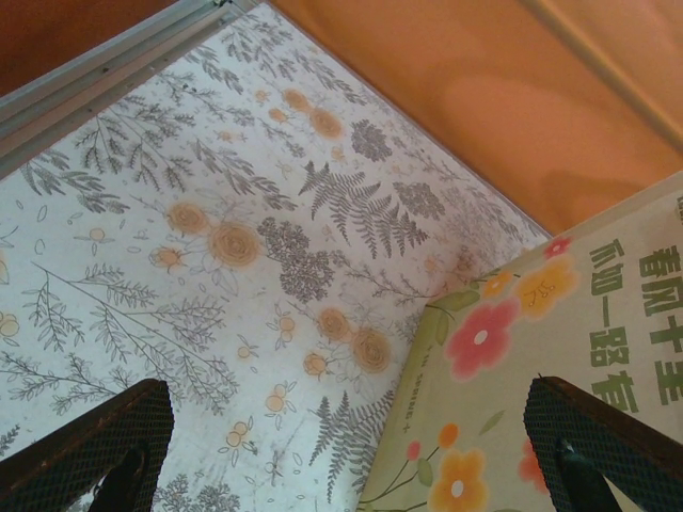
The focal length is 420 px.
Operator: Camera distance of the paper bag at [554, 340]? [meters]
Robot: 0.236 m
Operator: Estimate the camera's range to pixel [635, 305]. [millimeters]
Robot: 206 mm
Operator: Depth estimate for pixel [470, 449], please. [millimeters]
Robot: 240 mm
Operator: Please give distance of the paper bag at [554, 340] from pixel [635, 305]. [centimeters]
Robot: 4.6 cm
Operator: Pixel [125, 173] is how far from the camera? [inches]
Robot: 12.5 in
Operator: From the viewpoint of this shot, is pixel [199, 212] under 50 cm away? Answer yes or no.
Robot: yes
